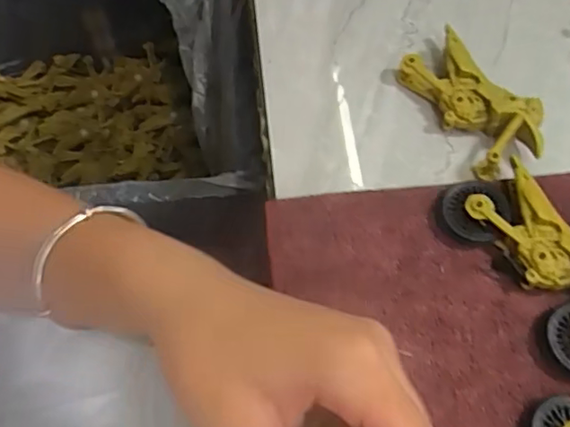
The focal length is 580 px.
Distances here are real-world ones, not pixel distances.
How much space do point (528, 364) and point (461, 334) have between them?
0.034 meters

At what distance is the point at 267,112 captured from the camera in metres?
0.370

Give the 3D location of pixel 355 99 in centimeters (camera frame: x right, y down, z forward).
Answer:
(4.4, -7.2, 36.7)

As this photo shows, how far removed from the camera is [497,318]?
0.294 metres

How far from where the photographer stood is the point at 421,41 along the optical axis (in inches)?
15.33

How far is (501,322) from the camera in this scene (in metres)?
0.293

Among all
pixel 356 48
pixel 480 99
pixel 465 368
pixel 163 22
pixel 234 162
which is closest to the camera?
pixel 465 368

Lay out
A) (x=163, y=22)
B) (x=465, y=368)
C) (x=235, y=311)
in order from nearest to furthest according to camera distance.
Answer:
(x=235, y=311) → (x=465, y=368) → (x=163, y=22)

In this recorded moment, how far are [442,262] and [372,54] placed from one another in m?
0.155

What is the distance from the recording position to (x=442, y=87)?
35.2 cm

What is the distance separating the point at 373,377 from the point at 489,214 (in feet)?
0.520

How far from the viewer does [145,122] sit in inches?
32.92

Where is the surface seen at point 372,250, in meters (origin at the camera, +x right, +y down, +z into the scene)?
(0.047, 0.020, 0.312)

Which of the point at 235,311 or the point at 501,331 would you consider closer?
the point at 235,311

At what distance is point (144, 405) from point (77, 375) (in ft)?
0.169

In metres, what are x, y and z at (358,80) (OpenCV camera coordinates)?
(0.048, -0.086, 0.375)

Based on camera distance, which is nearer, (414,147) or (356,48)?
(414,147)

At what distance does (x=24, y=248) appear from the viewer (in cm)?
29.2

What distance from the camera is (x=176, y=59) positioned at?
2.800ft

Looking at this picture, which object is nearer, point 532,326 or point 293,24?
point 532,326

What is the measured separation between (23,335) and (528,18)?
1.342 ft

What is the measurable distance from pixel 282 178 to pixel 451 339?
0.431 ft

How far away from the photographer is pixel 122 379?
420mm
